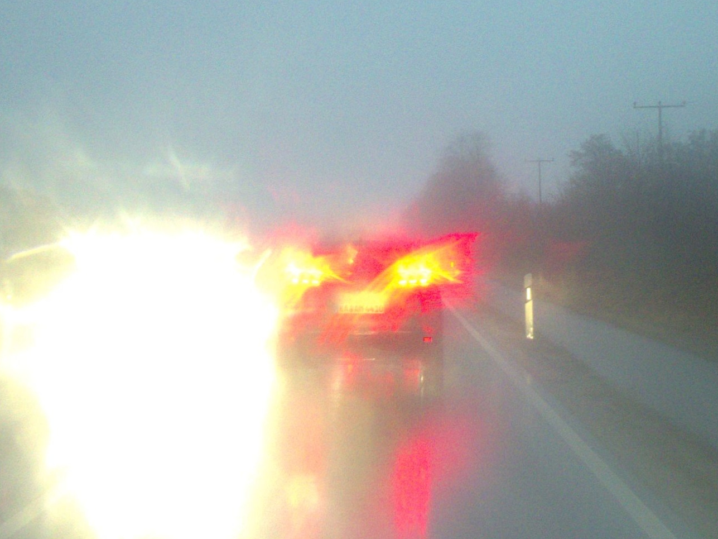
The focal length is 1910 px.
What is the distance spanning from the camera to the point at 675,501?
38.9 feet

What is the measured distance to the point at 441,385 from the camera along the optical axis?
61.7 ft

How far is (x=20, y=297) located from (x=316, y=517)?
13.7 m

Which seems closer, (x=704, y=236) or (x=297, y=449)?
(x=297, y=449)

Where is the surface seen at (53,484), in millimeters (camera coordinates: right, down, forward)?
(-1833, 1282, 11542)

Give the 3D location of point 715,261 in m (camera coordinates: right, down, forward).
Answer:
(8.01, -0.19, 42.73)

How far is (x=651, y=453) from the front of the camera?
14.8 metres

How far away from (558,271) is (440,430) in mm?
12668

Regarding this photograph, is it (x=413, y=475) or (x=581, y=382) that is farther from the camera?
(x=581, y=382)

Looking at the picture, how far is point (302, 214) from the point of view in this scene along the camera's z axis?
18.7m

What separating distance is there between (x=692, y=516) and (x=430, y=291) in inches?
300

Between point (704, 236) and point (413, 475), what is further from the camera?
point (704, 236)

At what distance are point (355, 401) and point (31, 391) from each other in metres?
13.7

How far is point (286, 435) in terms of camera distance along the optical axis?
61.7 feet

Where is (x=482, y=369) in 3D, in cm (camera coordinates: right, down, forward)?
(122, 98, 1878)

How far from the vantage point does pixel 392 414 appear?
18930 millimetres

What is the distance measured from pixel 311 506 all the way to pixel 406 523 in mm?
954

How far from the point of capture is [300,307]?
1890cm

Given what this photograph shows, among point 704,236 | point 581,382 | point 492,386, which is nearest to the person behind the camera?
point 492,386

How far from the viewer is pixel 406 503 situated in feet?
61.6

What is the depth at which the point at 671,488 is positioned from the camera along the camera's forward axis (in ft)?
41.4

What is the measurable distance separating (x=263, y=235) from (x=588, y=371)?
7.39m

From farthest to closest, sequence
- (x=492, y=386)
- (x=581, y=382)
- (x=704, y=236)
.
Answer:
(x=704, y=236) → (x=581, y=382) → (x=492, y=386)
